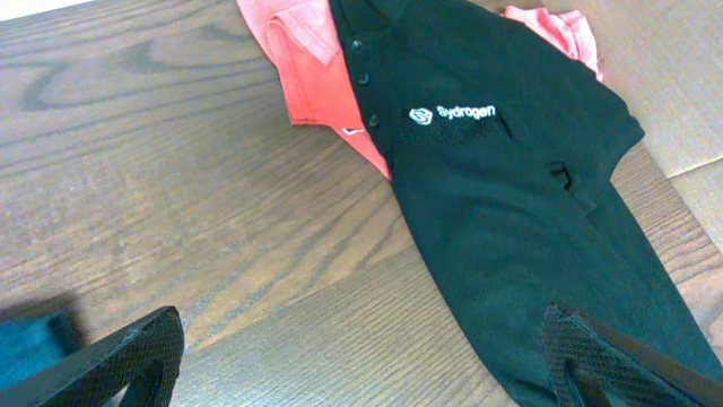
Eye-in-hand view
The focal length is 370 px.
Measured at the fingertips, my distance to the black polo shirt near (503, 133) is 0.31 meters.
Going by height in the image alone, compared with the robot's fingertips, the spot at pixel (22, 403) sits lower.
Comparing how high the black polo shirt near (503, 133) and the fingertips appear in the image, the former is higher.
